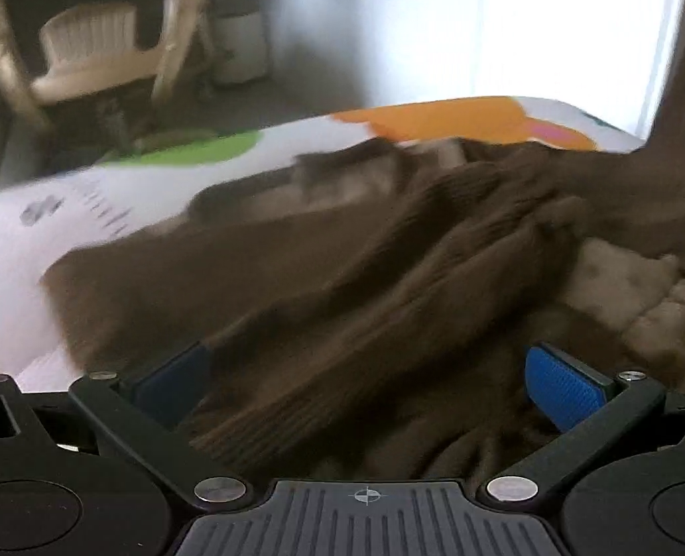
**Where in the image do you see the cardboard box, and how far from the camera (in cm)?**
not visible

**Depth estimate for the brown ribbed sweater located at (x=377, y=265), please. Answer in cm.**
23.1

**I'm wondering how far the surface at (x=544, y=129) is from the surface at (x=5, y=328). Answer in cm.**
42.1

